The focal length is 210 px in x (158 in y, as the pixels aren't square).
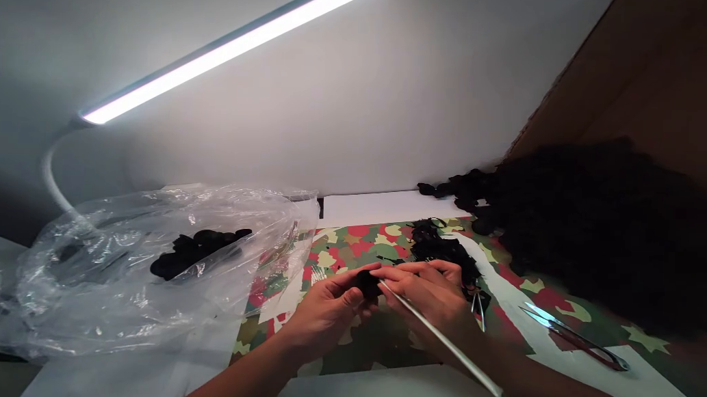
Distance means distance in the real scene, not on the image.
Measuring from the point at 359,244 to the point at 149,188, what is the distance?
20.53 inches

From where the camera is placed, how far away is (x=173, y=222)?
1.354 ft

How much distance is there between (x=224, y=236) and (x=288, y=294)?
0.20 meters

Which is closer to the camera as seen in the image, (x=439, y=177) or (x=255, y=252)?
(x=255, y=252)

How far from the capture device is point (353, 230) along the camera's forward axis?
1.549ft

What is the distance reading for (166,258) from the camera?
0.39 metres

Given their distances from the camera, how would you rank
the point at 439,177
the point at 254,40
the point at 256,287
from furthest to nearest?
the point at 439,177, the point at 256,287, the point at 254,40

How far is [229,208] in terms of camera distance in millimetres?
443

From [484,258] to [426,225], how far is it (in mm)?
121

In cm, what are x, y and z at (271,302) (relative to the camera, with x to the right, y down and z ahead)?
(-13.0, 21.8, 34.6)

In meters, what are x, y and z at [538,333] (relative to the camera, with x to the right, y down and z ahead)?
(0.245, 0.238, 0.315)

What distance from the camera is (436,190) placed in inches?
22.29

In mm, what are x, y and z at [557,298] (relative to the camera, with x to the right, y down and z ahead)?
(307, 200, 353)

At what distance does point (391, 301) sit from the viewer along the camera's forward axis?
24.4cm

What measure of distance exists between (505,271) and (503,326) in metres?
0.11

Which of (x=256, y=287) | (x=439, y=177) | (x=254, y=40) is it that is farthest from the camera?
(x=439, y=177)

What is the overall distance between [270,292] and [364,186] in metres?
0.37

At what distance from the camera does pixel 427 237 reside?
427 millimetres

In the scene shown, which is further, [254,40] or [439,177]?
[439,177]

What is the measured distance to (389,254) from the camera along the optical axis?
0.42 meters

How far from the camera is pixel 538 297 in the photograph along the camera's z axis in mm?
357

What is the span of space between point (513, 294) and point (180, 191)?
609 mm
